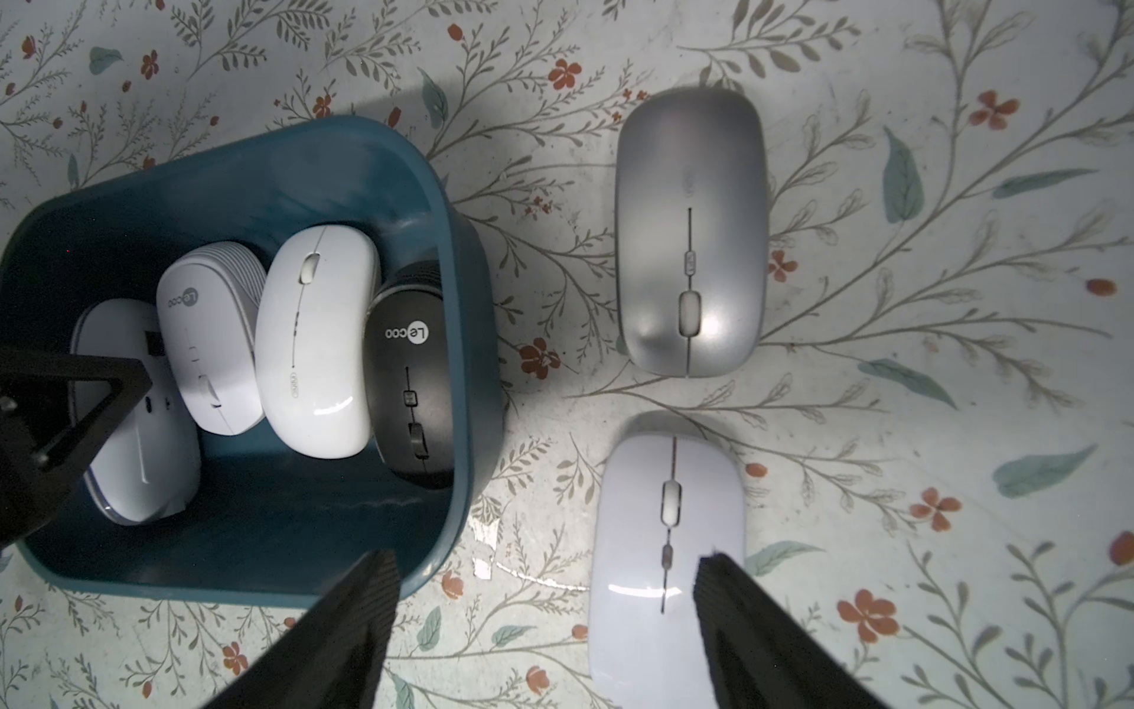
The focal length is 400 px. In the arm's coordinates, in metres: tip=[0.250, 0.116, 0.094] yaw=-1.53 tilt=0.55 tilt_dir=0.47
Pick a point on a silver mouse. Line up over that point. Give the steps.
Silver mouse: at (690, 232)
Spot straight below the gripper: (600, 472)
Error right in the picture ~ 0.037 m
Error up in the picture ~ 0.094 m
Picture right, in the arm's axes = (cos(yaw), sin(yaw)) = (cos(-1.53), sin(-1.53)) = (0.041, -0.999)
Picture up, in the arm's axes = (-sin(yaw), cos(yaw)) = (0.999, 0.041)
Move = error right * picture right + error up * picture up = 0.037 * (0.041, -0.999) + 0.094 * (0.999, 0.041) = (0.095, -0.033) m
Target = tip + move = (0.250, 0.116) + (0.095, -0.033) = (0.345, 0.083) m
Distance to move = sqrt(0.095**2 + (-0.033)**2) = 0.101 m
Lined up to begin with (within 0.02 m)? 0.101 >= 0.02, so no
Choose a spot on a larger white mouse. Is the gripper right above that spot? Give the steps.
Larger white mouse: at (315, 342)
Spot straight below the gripper: (600, 472)
Error right in the picture ~ -0.124 m
Error up in the picture ~ 0.054 m
Picture right, in the arm's axes = (cos(yaw), sin(yaw)) = (cos(-1.53), sin(-1.53)) = (0.041, -0.999)
Picture up, in the arm's axes = (-sin(yaw), cos(yaw)) = (0.999, 0.041)
Move = error right * picture right + error up * picture up = -0.124 * (0.041, -0.999) + 0.054 * (0.999, 0.041) = (0.049, 0.126) m
Target = tip + move = (0.250, 0.116) + (0.049, 0.126) = (0.299, 0.242) m
Distance to move = sqrt(0.049**2 + 0.126**2) = 0.135 m
Lined up (within 0.02 m)? 0.135 >= 0.02, so no
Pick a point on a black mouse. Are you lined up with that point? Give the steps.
Black mouse: at (411, 380)
Spot straight below the gripper: (600, 472)
Error right in the picture ~ -0.076 m
Error up in the picture ~ 0.039 m
Picture right, in the arm's axes = (cos(yaw), sin(yaw)) = (cos(-1.53), sin(-1.53)) = (0.041, -0.999)
Picture up, in the arm's axes = (-sin(yaw), cos(yaw)) = (0.999, 0.041)
Move = error right * picture right + error up * picture up = -0.076 * (0.041, -0.999) + 0.039 * (0.999, 0.041) = (0.036, 0.078) m
Target = tip + move = (0.250, 0.116) + (0.036, 0.078) = (0.286, 0.194) m
Distance to move = sqrt(0.036**2 + 0.078**2) = 0.086 m
Lined up (within 0.02 m)? 0.086 >= 0.02, so no
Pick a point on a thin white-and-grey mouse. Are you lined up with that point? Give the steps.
Thin white-and-grey mouse: at (139, 441)
Spot straight below the gripper: (600, 472)
Error right in the picture ~ -0.221 m
Error up in the picture ~ 0.008 m
Picture right, in the arm's axes = (cos(yaw), sin(yaw)) = (cos(-1.53), sin(-1.53)) = (0.041, -0.999)
Picture up, in the arm's axes = (-sin(yaw), cos(yaw)) = (0.999, 0.041)
Move = error right * picture right + error up * picture up = -0.221 * (0.041, -0.999) + 0.008 * (0.999, 0.041) = (-0.001, 0.221) m
Target = tip + move = (0.250, 0.116) + (-0.001, 0.221) = (0.249, 0.337) m
Distance to move = sqrt((-0.001)**2 + 0.221**2) = 0.221 m
Lined up (within 0.02 m)? 0.221 >= 0.02, so no
